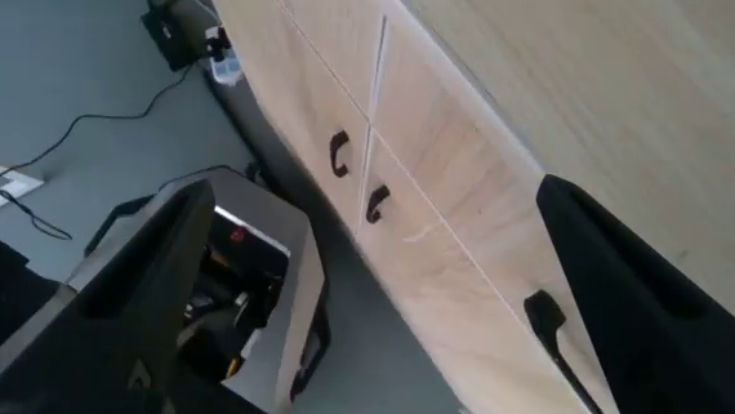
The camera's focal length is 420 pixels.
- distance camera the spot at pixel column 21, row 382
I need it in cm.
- 6.0 cm.
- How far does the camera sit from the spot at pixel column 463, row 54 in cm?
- 17.5 cm.
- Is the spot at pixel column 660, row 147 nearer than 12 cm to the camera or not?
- No.
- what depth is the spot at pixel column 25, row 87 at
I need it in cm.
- 106.7 cm.
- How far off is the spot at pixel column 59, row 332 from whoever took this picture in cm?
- 6.8 cm.
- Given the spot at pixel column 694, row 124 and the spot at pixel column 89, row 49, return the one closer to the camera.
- The spot at pixel column 694, row 124.
